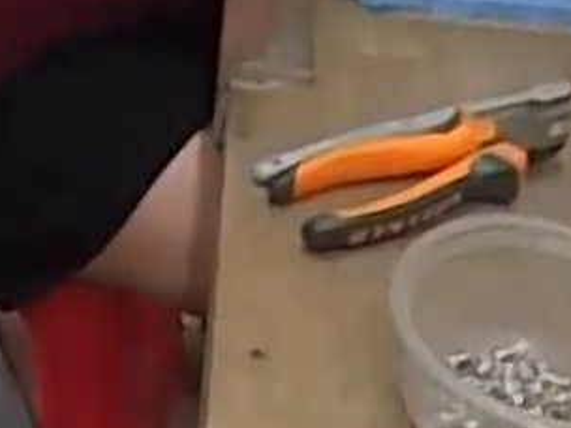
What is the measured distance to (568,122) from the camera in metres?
0.704

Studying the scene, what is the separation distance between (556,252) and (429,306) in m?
0.055

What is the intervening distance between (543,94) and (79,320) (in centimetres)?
84.6

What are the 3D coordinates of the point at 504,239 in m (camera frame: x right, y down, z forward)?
(0.087, 0.010, 0.563)

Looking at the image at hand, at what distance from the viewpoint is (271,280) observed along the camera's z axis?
0.612 meters

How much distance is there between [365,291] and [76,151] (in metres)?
0.379

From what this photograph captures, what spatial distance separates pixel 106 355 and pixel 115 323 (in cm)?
3.9

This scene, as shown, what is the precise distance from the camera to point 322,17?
0.749 m

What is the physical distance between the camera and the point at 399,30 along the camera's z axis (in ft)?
2.555

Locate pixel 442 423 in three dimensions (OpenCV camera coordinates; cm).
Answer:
(5.9, 7.9, 53.6)

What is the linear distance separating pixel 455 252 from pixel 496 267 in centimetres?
1.7

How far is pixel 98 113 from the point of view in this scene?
0.931 meters

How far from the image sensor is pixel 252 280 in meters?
0.609

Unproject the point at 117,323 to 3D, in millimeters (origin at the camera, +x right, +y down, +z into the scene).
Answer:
(-176, 115, 1471)

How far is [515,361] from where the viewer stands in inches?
22.56

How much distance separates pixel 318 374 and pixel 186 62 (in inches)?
16.24

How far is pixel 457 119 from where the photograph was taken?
2.233 ft

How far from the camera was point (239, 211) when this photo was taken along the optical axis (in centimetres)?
64.6
